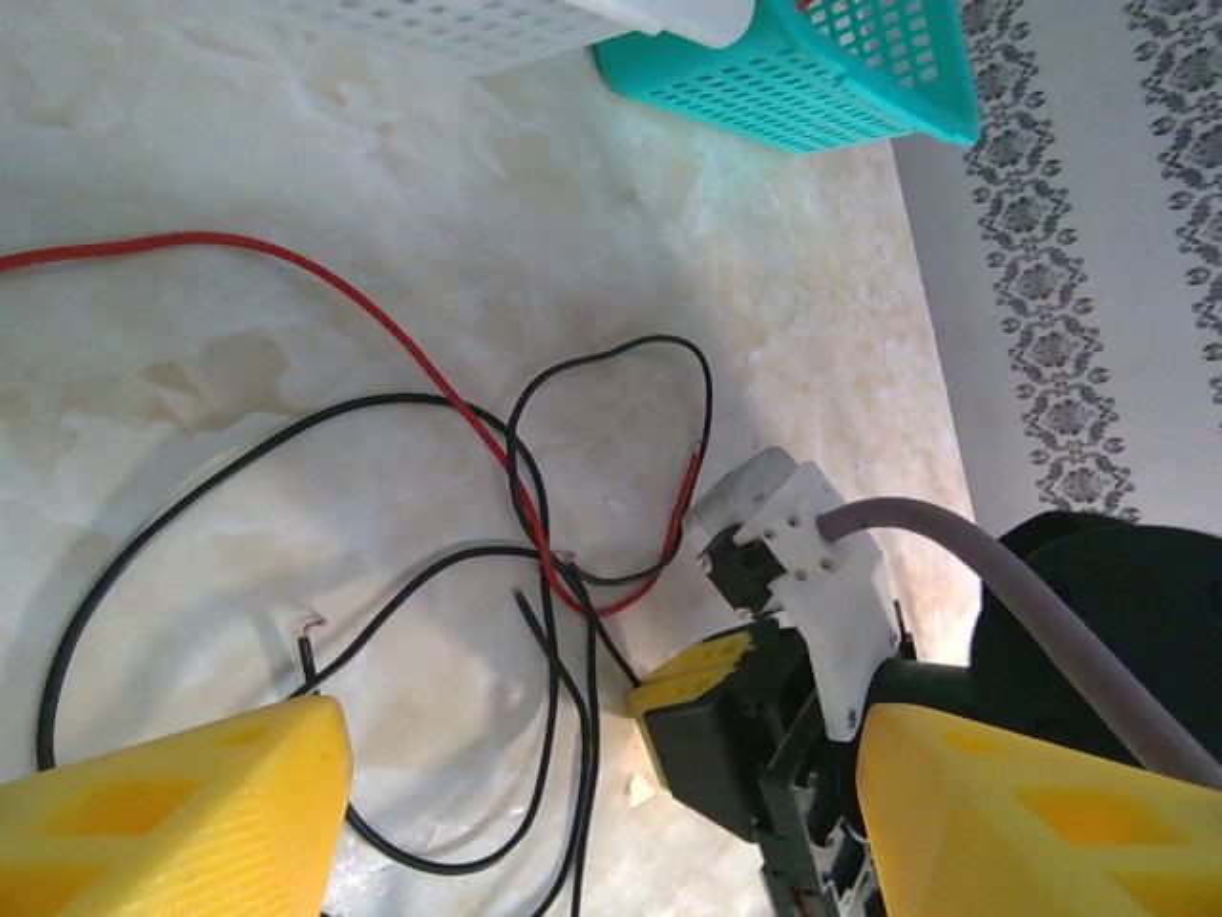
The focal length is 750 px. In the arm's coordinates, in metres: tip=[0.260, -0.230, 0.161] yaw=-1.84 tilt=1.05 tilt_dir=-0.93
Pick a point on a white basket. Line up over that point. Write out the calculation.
White basket: at (485, 37)
Going straight down, the gripper lands at: (180, 710)
Offset right in the image ~ 0.043 m
Offset up in the image ~ 0.215 m
Image right, in the arm's axes = (cos(yaw), sin(yaw)) = (cos(-1.84), sin(-1.84)) = (-0.266, -0.964)
Image up, in the arm's axes = (-sin(yaw), cos(yaw)) = (0.964, -0.266)
Move = offset right * image right + offset up * image up = 0.043 * (-0.266, -0.964) + 0.215 * (0.964, -0.266) = (0.196, -0.099) m
Target = tip + move = (0.260, -0.230) + (0.196, -0.099) = (0.456, -0.329) m
Length of the move = sqrt(0.196**2 + (-0.099)**2) = 0.220 m
Lined up before the move (within 0.02 m)? 0.220 >= 0.02, so no
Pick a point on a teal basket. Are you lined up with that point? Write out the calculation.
Teal basket: at (829, 75)
Going straight down, the gripper lands at: (180, 710)
Offset right in the image ~ 0.170 m
Offset up in the image ~ 0.249 m
Image right, in the arm's axes = (cos(yaw), sin(yaw)) = (cos(-1.84), sin(-1.84)) = (-0.266, -0.964)
Image up, in the arm's axes = (-sin(yaw), cos(yaw)) = (0.964, -0.266)
Move = offset right * image right + offset up * image up = 0.170 * (-0.266, -0.964) + 0.249 * (0.964, -0.266) = (0.195, -0.230) m
Target = tip + move = (0.260, -0.230) + (0.195, -0.230) = (0.455, -0.460) m
Length of the move = sqrt(0.195**2 + (-0.230)**2) = 0.302 m
Lined up (within 0.02 m)? 0.302 >= 0.02, so no
